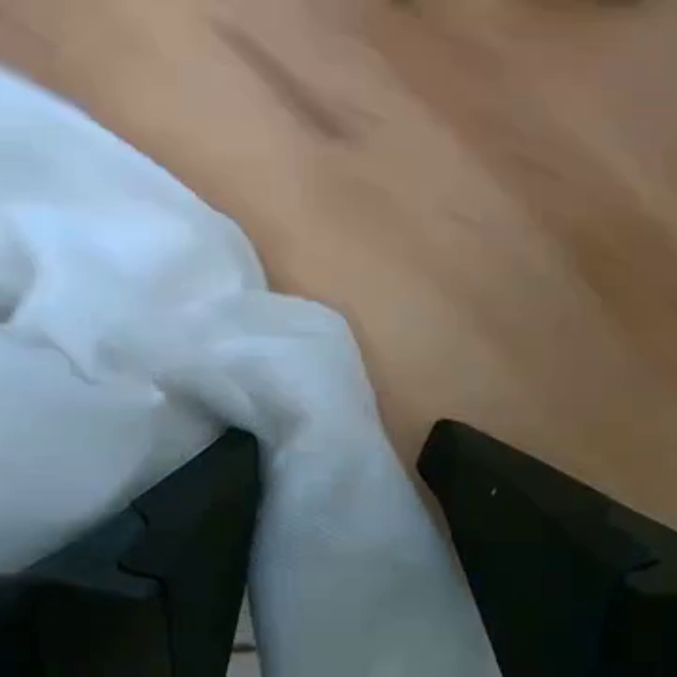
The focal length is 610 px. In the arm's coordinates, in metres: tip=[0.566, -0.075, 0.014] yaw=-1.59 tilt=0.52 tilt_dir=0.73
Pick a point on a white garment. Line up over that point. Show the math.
White garment: pixel (330, 508)
Spot straight below the gripper: (362, 451)
Error right in the picture ≈ -0.003 m
Error up in the picture ≈ -0.008 m
Picture right, in the arm's axes = (cos(yaw), sin(yaw)) = (cos(-1.59), sin(-1.59)) = (-0.019, -1.000)
Picture up, in the arm's axes = (-sin(yaw), cos(yaw)) = (1.000, -0.019)
Move = error right × picture right + error up × picture up = -0.003 × (-0.019, -1.000) + (-0.008) × (1.000, -0.019) = (-0.008, 0.003) m
New position = tip + move = (0.566, -0.075) + (-0.008, 0.003) = (0.558, -0.072) m
Distance to move = √((-0.008)² + 0.003²) = 0.009 m
Lined up already (within 0.02 m)? 0.009 < 0.02, so yes
